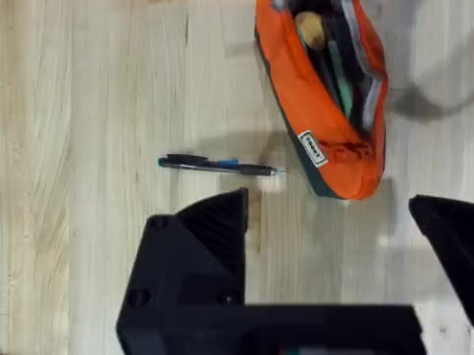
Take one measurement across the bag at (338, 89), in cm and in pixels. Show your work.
Actual size ≈ 11.0 cm
Endpoints: (280, 109), (387, 74)
Size in the image = sqrt((387 - 280)^2 + (109 - 74)^2) = 113 px
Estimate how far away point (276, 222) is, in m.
0.40
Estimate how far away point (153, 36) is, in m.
0.41
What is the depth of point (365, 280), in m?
0.40
